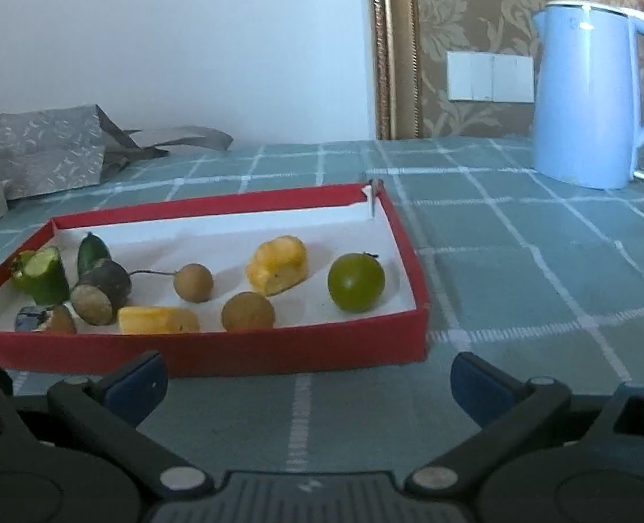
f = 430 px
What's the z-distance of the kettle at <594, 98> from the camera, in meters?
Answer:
Somewhere near 0.420 m.
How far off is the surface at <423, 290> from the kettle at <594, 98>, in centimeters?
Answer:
Best guess: 39.6 cm.
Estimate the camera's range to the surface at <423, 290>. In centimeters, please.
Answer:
Roughly 23.1 cm.
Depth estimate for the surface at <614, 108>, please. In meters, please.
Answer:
0.414 m, roughly.
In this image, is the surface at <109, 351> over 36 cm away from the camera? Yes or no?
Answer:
No
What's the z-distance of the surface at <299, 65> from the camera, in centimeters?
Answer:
76.9 cm or so.
